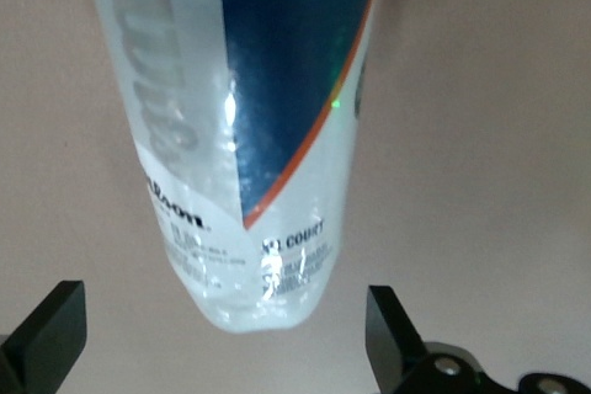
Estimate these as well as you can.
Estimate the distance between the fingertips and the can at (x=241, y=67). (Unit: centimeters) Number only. 9.8
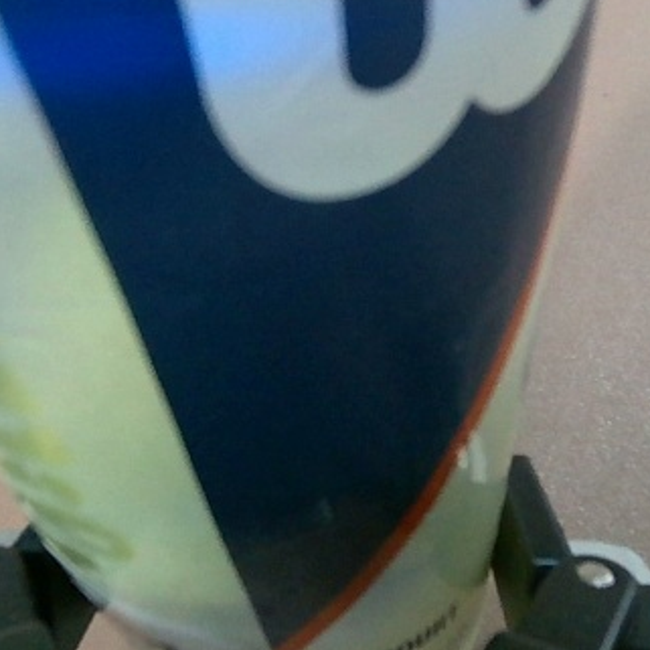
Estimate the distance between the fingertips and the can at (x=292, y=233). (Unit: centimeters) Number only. 12.3
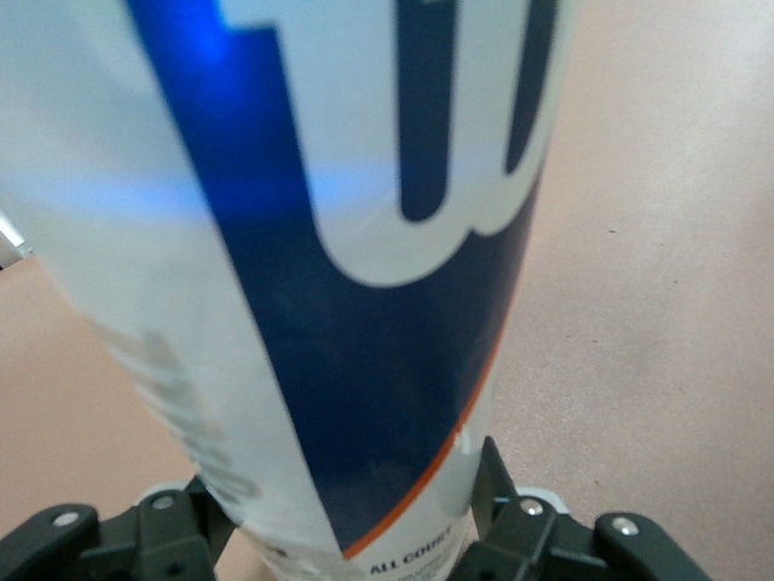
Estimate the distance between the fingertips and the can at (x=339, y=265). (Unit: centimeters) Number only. 13.0
